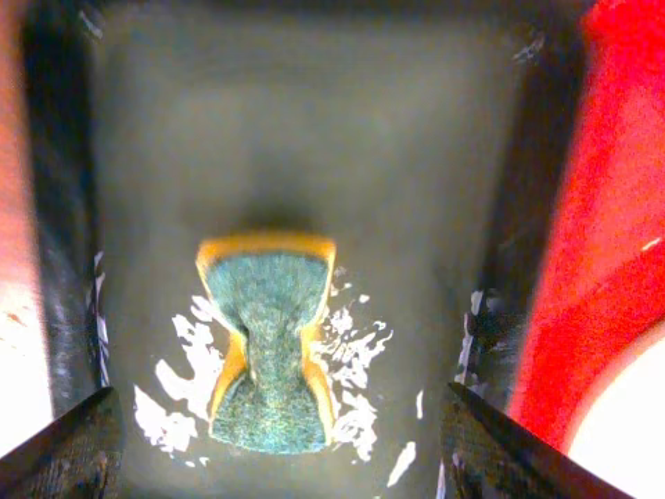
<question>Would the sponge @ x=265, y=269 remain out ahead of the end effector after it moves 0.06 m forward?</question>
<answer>Yes</answer>
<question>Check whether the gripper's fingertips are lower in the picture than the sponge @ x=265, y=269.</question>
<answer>Yes</answer>
